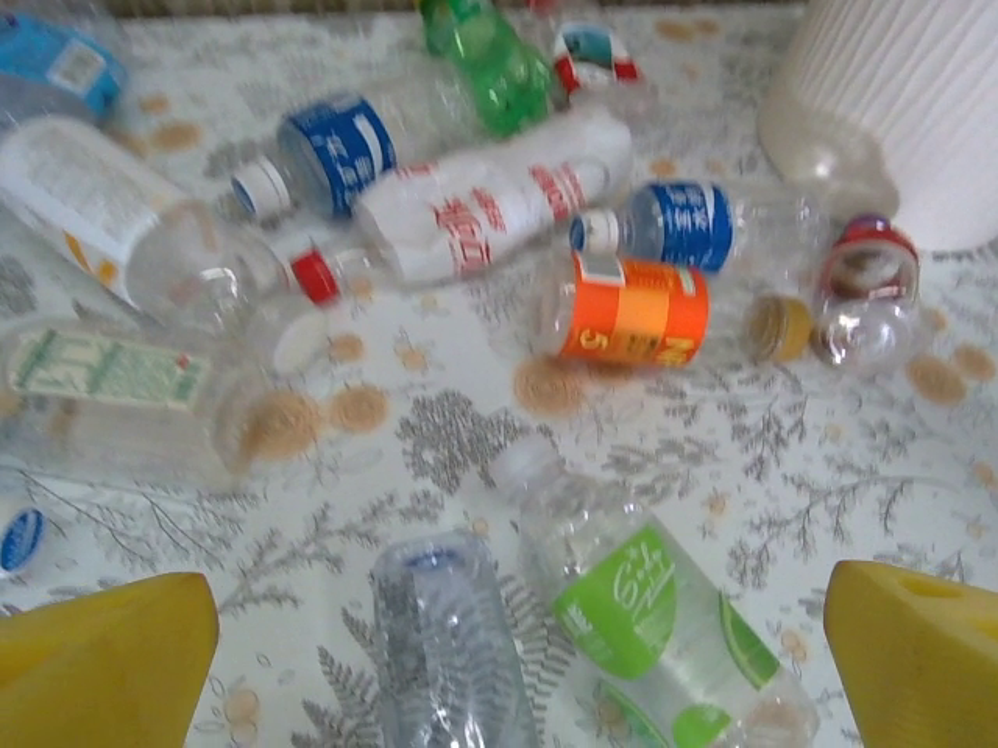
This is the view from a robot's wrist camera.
Q1. Approach-axis distance from fingertips to the blue-labelled bottle near (753,229), please.
A1. Approx. 14.0 inches

Q2. Approach-axis distance from fingertips to the red cap near (309,268), please.
A2. Approx. 10.1 inches

Q3. In which lateral direction, left or right, does the blue-labelled bottle near (753,229) sit relative to the gripper?
A3. Right

